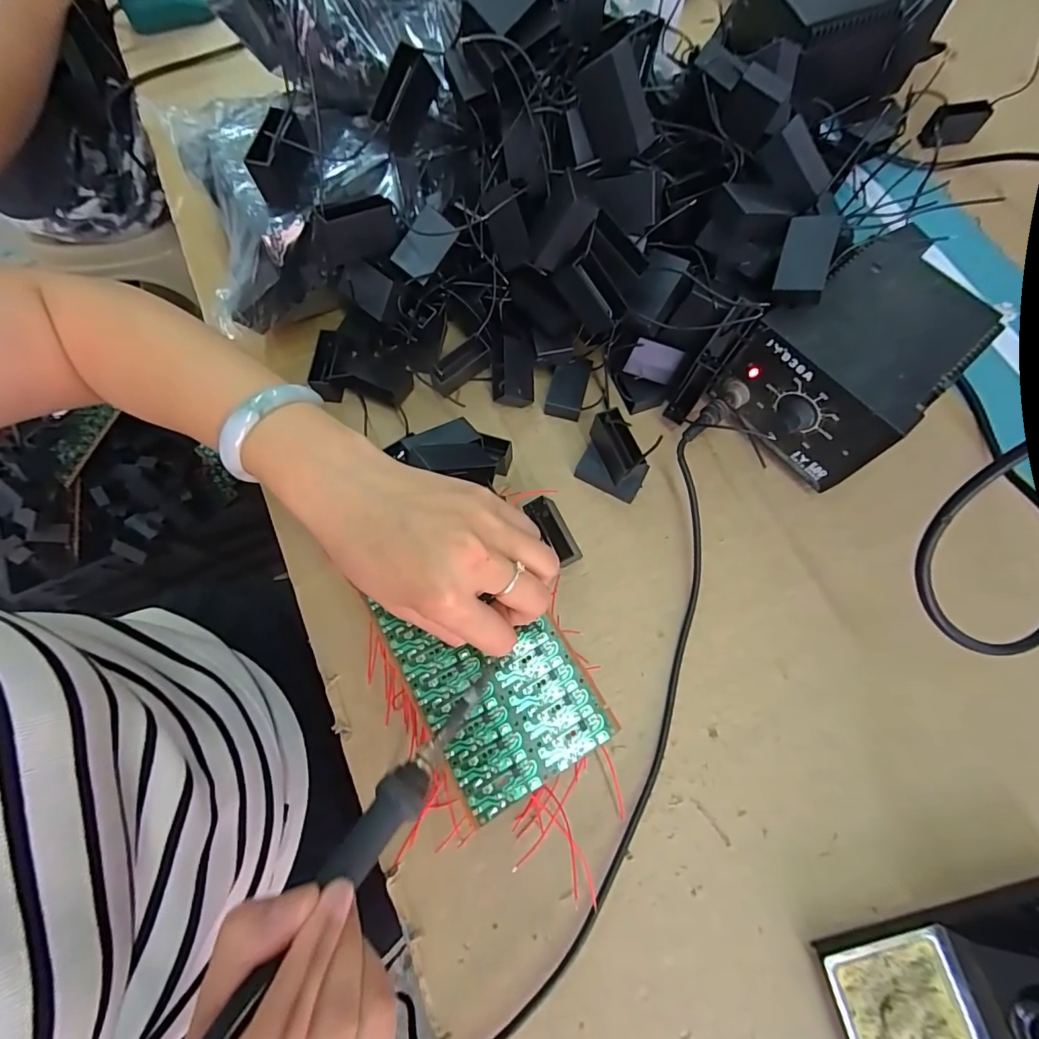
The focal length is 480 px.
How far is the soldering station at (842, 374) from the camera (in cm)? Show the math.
Endpoints: (739, 422), (927, 239)
Actual size: about 18.9 cm
Apparent size = sqrt((927 - 739)^2 + (422 - 239)^2) = 262 px
Distance from the camera = focal length * actual size / apparent size = 480 * 18.9 / 262 = 34.6 cm
